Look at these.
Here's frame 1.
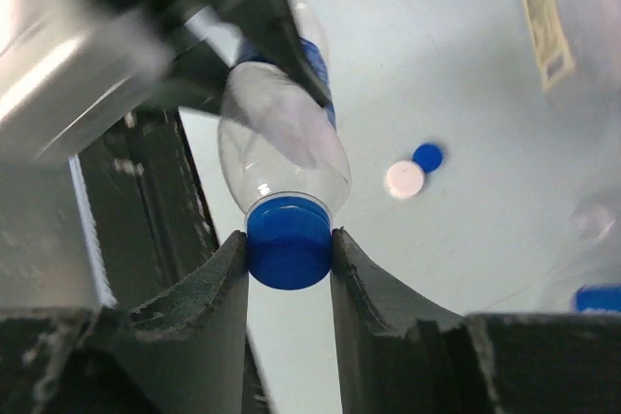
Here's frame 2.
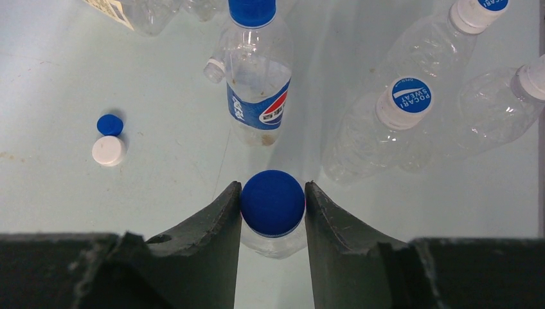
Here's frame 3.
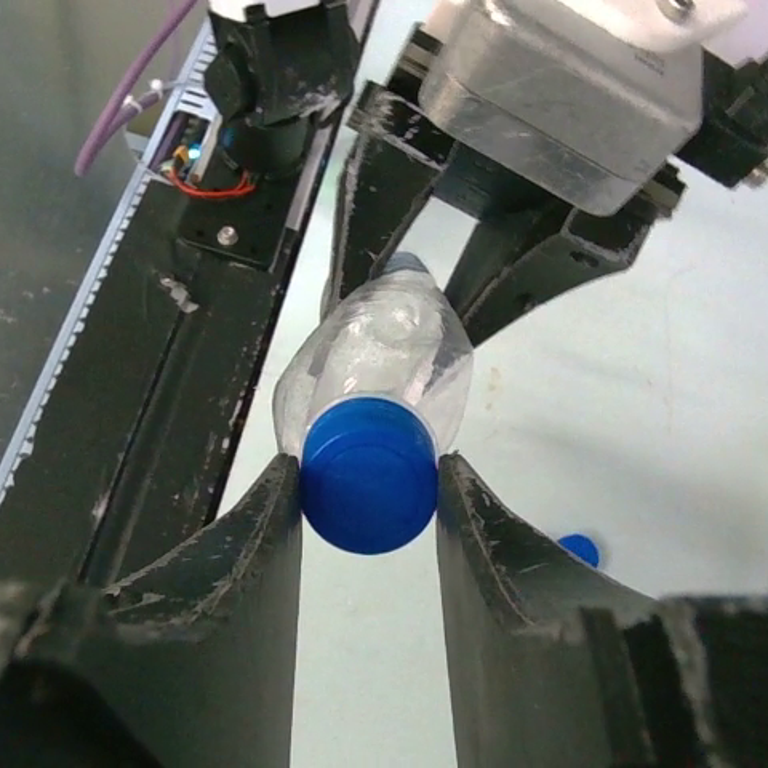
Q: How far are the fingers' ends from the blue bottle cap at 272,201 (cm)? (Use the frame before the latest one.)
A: 2.2
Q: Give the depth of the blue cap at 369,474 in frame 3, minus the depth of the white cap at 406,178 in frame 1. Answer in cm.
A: -29.2
